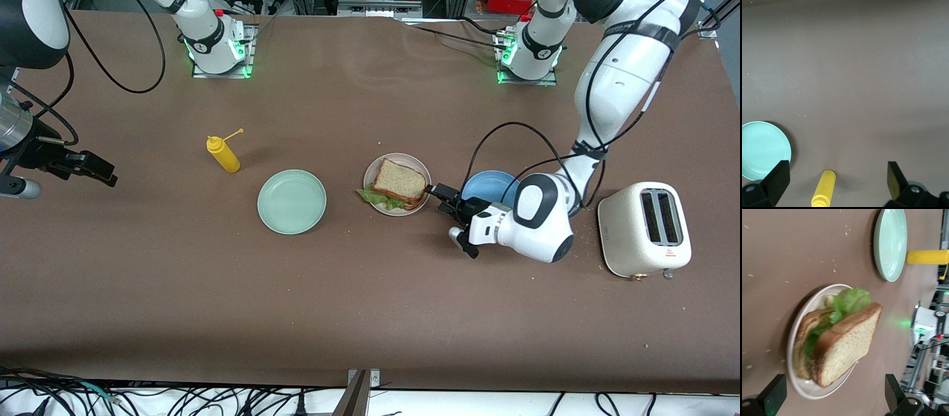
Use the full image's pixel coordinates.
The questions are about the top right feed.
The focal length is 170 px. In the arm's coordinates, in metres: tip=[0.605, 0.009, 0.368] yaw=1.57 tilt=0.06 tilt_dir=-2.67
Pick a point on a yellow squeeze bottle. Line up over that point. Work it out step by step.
Yellow squeeze bottle: pixel (825, 189)
Spot straight below the gripper: (849, 115)
Gap right in the picture ≈ -0.067 m
Gap up in the picture ≈ -0.186 m
Picture right, in the arm's axes = (cos(yaw), sin(yaw)) = (cos(1.57), sin(1.57)) = (0.001, 1.000)
Picture up, in the arm's axes = (-sin(yaw), cos(yaw)) = (-1.000, 0.001)
Move = gap right · picture right + gap up · picture up = -0.067 · (0.001, 1.000) + (-0.186) · (-1.000, 0.001) = (0.186, -0.067) m
Goal = tip + move = (0.605, 0.009) + (0.186, -0.067) = (0.791, -0.058) m
Length of the move = √(0.186² + (-0.067)²) = 0.198 m
Already lined up (within 0.02 m)? 0.198 ≥ 0.02, so no
